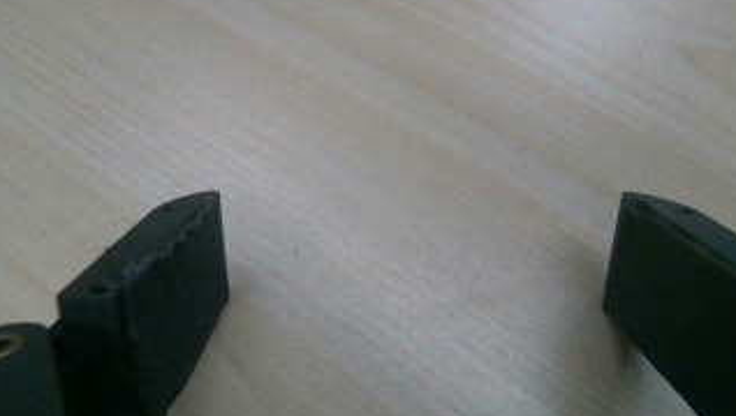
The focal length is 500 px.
Q: Determine whether the spot at pixel [725, 58] or the spot at pixel [570, 269] is closer to the camera.
A: The spot at pixel [570, 269]
Q: Determine whether the spot at pixel [318, 331] or the spot at pixel [524, 82] is closer to the camera.
A: The spot at pixel [318, 331]
Q: How far from the camera would you say the spot at pixel [369, 176] is in m? Round it.
A: 0.12m
Q: Range to the spot at pixel [468, 135] in m? Round it.
A: 0.12m
Q: Say how far the spot at pixel [369, 176] is from the spot at pixel [524, 82]. I need it in m. Round it.
A: 0.05m
Q: Please estimate how far the spot at pixel [725, 58] lies from the spot at pixel [318, 331]. I need it in m. Round it.
A: 0.13m
Q: So how far is the spot at pixel [149, 209] from the spot at pixel [570, 269] in m? Round it.
A: 0.09m
